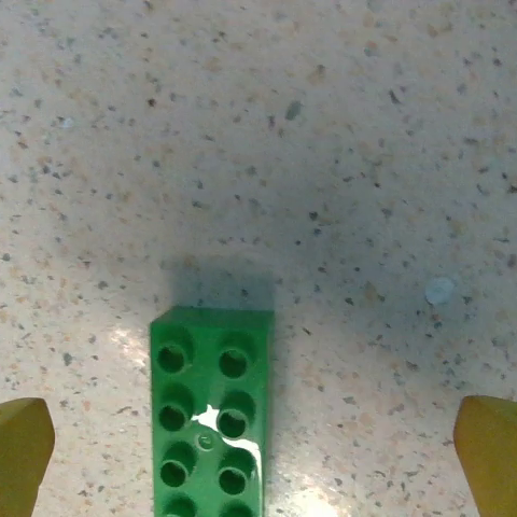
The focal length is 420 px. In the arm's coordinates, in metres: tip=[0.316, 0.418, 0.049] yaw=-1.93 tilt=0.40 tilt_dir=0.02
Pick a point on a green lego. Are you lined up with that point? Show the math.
Green lego: at (212, 409)
Spot straight below the gripper: (260, 393)
Offset right in the image ≈ -0.013 m
Offset up in the image ≈ -0.005 m
Image right, in the arm's axes = (cos(yaw), sin(yaw)) = (cos(-1.93), sin(-1.93)) = (-0.352, -0.936)
Image up, in the arm's axes = (-sin(yaw), cos(yaw)) = (0.936, -0.352)
Move = offset right * image right + offset up * image up = -0.013 * (-0.352, -0.936) + (-0.005) * (0.936, -0.352) = (0.000, 0.014) m
Target = tip + move = (0.316, 0.418) + (0.000, 0.014) = (0.316, 0.432) m
Length of the move = sqrt(0.000^2 + 0.014^2) = 0.014 m
Lined up (within 0.02 m)? 0.014 < 0.02, so yes
